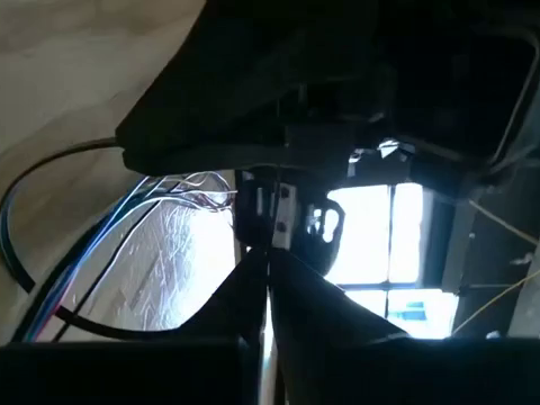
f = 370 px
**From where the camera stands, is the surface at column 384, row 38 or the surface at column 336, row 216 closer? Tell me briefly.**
The surface at column 384, row 38.

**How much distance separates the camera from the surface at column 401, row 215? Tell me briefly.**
Around 3.481 metres.

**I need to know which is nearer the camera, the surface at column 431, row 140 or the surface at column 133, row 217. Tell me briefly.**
I'd say the surface at column 431, row 140.

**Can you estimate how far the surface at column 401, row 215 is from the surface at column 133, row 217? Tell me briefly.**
It comes to 3.516 metres.

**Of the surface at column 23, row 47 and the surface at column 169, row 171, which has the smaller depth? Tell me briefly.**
It's the surface at column 169, row 171.

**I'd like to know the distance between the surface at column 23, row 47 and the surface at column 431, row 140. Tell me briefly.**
My estimate is 0.162 metres.

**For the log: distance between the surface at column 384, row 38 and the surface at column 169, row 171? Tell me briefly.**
Close to 0.100 metres.

